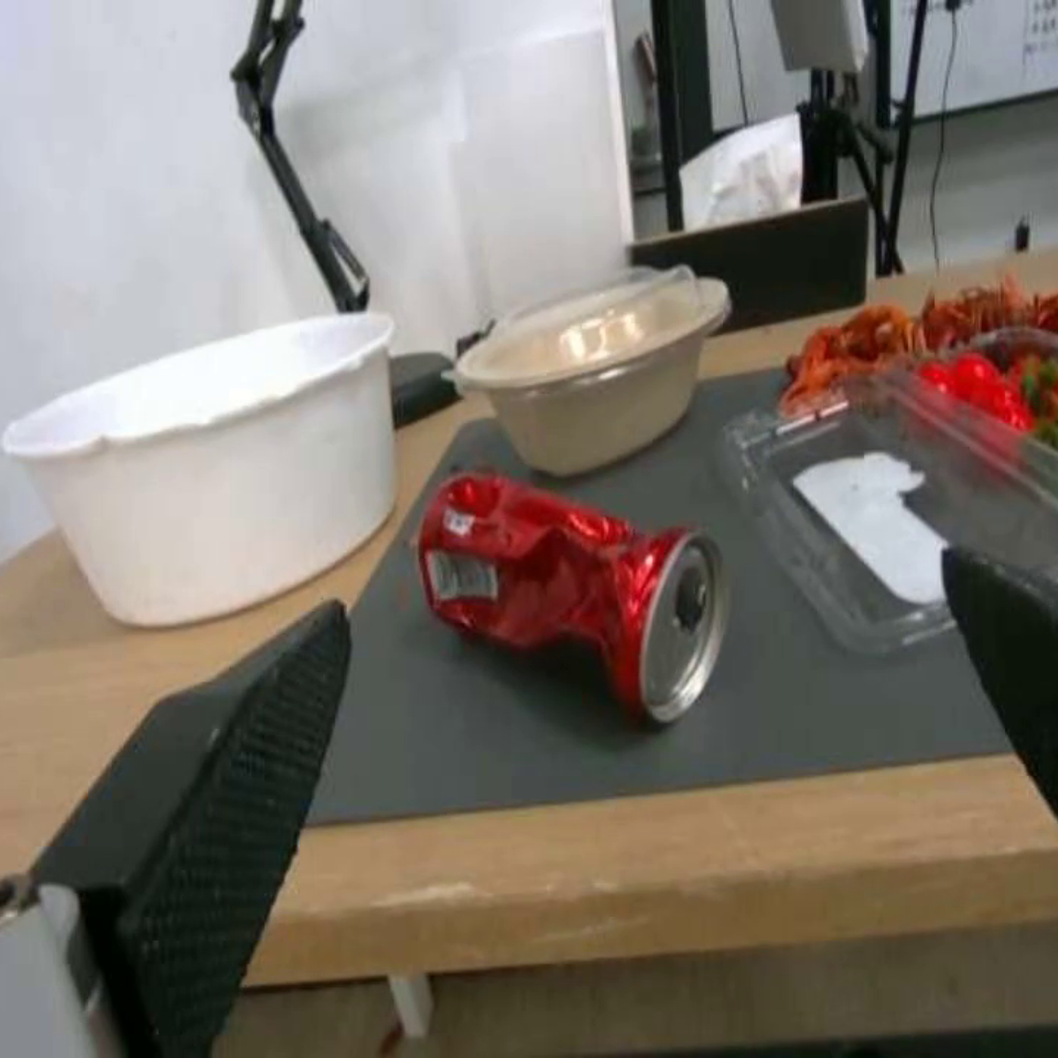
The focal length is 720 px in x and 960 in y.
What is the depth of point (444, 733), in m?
0.272
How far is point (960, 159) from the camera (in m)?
2.566
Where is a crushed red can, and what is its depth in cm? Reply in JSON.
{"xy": [567, 594], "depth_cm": 26.0}
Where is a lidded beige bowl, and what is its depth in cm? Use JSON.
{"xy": [597, 373], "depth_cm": 40.8}
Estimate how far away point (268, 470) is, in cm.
37.5
